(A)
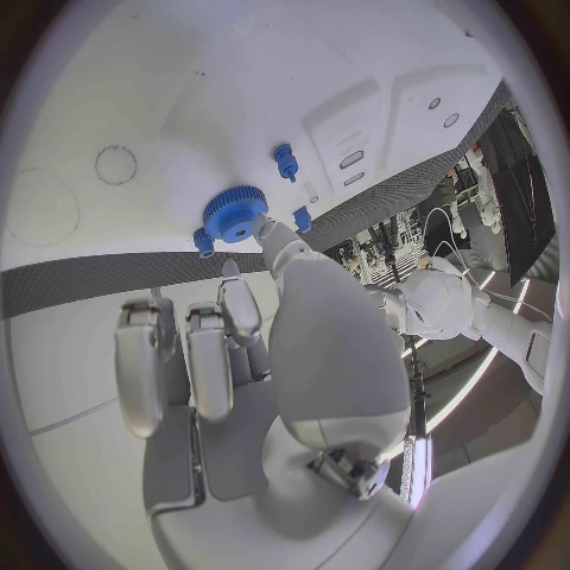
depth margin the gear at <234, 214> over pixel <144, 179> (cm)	6.5
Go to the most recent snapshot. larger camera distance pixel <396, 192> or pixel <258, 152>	pixel <396, 192>
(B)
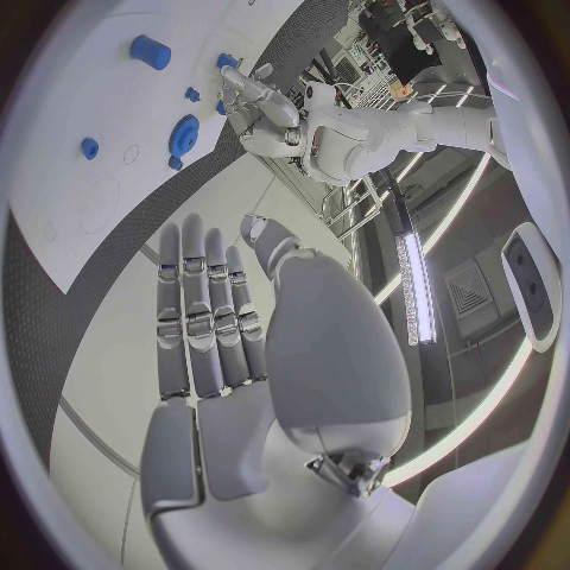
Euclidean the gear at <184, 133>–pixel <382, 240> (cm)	304.2
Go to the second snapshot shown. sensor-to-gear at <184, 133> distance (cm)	19.1
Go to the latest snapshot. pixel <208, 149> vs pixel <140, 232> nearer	pixel <140, 232>
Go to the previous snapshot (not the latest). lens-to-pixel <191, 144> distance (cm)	6.8
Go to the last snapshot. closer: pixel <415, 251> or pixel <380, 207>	pixel <415, 251>
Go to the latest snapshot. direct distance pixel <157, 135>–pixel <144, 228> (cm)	20.1
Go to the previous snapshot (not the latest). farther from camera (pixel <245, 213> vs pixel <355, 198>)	pixel <355, 198>
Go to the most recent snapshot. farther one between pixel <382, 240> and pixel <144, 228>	pixel <382, 240>
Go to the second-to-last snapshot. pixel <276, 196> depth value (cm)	16.0
